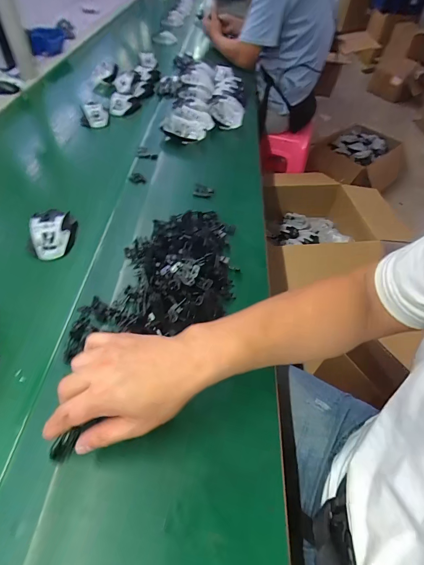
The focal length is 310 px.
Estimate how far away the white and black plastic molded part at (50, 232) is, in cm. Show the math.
Opposite edges: (52, 209), (52, 261)
Physical span ≈ 8.9 cm
Apparent span = 261 - 209 = 52 px
Distance from the camera = focal length × physical span / apparent span = 310 × 8.9 / 52 = 53.1 cm
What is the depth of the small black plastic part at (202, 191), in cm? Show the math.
Opposite edges: (194, 189), (212, 194)
Physical span ≈ 4.3 cm
Apparent span = √((212 - 194)² + (194 - 189)²) = 19 px
Distance from the camera = focal length × physical span / apparent span = 310 × 4.3 / 19 = 70.2 cm
